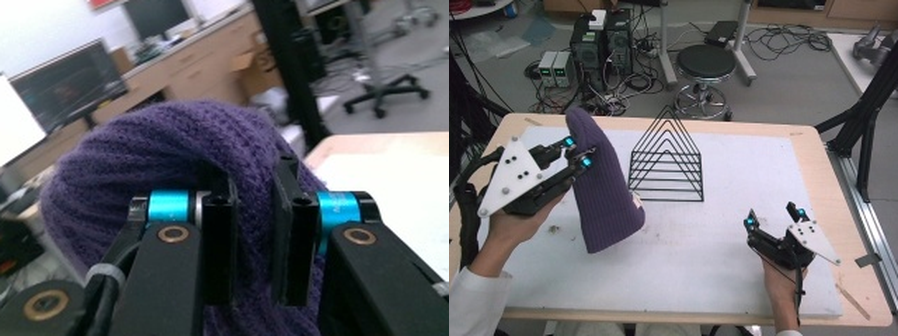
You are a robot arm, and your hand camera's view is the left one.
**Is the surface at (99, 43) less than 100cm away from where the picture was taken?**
nope

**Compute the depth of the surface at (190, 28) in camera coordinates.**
roughly 345cm

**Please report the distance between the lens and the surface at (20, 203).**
roughly 144cm

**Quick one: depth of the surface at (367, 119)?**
roughly 229cm

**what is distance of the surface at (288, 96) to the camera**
roughly 154cm

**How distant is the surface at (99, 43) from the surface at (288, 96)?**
roughly 108cm

